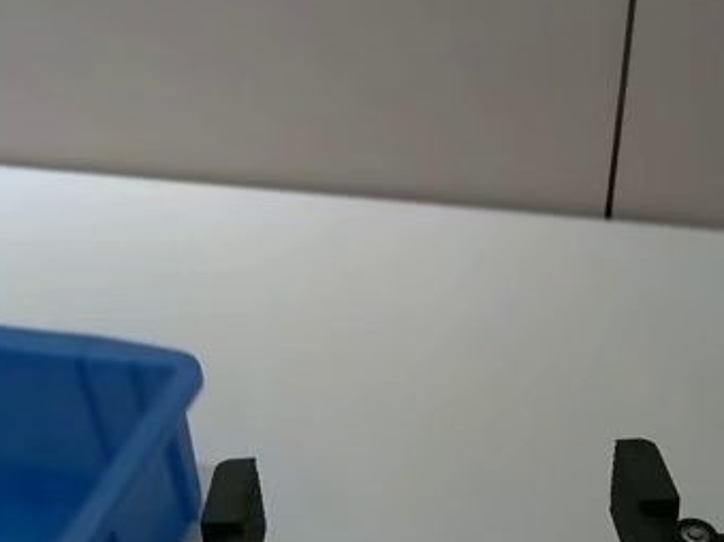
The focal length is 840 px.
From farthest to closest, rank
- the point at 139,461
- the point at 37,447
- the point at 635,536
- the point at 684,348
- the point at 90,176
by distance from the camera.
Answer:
the point at 90,176 → the point at 684,348 → the point at 37,447 → the point at 139,461 → the point at 635,536

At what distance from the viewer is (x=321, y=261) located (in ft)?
1.665

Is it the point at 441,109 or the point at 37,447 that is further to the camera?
the point at 441,109

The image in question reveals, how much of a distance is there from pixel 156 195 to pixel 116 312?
0.124 meters

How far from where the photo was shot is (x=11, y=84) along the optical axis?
0.599 m

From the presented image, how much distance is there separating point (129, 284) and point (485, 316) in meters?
0.208

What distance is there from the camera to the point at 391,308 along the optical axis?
46.7cm

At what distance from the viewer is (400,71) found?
1.729ft

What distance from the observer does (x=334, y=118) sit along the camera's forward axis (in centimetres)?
55.6

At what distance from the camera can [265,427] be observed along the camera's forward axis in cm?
39.9

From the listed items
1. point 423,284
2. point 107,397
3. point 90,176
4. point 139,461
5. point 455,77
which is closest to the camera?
point 139,461

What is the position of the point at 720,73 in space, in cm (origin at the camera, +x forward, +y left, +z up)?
(47.2, -20.8, 11.4)

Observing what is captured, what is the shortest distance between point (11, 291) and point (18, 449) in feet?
0.498

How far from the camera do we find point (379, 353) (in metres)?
0.438

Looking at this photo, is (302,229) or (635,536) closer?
(635,536)

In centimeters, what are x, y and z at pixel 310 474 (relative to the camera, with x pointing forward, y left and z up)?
(37.3, 2.2, -9.0)

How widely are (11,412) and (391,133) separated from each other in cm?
29.3

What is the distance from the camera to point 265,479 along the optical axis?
1.227ft

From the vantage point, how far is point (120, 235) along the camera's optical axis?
1.777 feet

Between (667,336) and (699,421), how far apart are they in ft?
0.196

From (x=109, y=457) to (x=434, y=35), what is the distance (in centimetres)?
30.5

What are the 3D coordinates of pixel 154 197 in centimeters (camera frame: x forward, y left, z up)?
(57.9, 14.0, 5.0)

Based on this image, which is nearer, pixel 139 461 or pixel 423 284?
pixel 139 461
